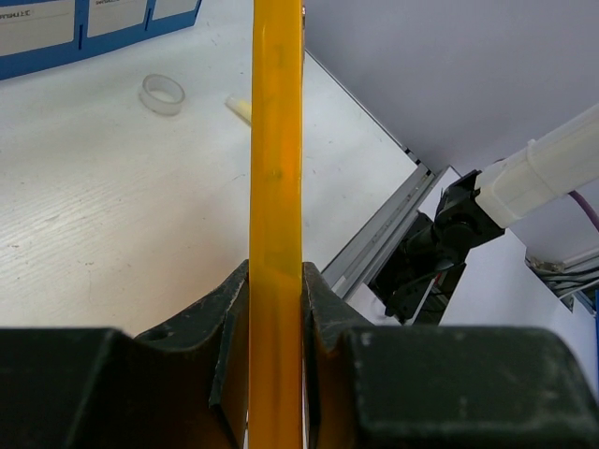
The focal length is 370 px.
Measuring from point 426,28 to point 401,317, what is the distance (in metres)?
0.498

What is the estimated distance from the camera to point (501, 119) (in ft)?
2.096

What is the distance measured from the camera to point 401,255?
0.512 meters

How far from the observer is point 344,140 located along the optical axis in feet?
1.992

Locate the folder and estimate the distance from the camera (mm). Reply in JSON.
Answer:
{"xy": [277, 168], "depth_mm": 106}

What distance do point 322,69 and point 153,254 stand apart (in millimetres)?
504

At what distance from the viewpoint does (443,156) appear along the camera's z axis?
0.725m

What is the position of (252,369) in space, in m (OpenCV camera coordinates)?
(-0.011, 0.039, 0.102)

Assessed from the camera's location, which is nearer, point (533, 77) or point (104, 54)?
point (104, 54)

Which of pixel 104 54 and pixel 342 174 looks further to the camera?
pixel 342 174

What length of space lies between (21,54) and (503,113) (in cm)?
69.3

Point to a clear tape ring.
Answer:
[162, 94]

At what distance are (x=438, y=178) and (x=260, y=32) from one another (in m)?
0.661

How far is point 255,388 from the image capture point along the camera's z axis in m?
0.102

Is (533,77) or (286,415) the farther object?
(533,77)

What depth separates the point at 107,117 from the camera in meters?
0.409

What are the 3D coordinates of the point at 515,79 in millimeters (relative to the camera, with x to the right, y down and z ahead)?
(368, -246, 599)

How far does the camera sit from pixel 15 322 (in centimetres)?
27.8

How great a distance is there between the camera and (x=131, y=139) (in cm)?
41.0
